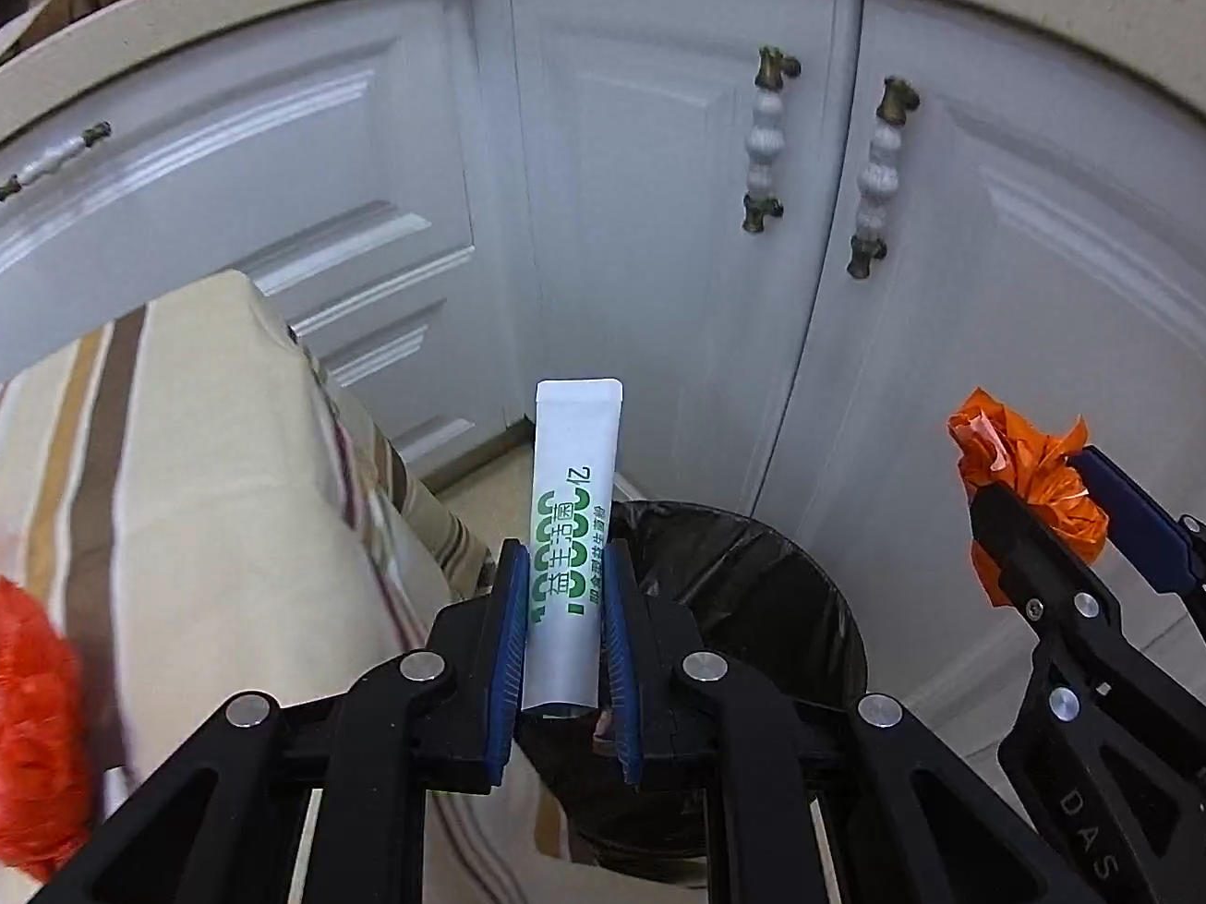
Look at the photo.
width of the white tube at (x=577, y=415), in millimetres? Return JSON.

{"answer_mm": 16}

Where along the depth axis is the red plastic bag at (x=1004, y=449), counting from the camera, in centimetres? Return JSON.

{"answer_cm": 11.8}

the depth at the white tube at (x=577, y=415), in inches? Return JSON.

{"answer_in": 5.7}

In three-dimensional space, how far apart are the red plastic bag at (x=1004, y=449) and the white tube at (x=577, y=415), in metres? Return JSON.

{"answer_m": 0.116}

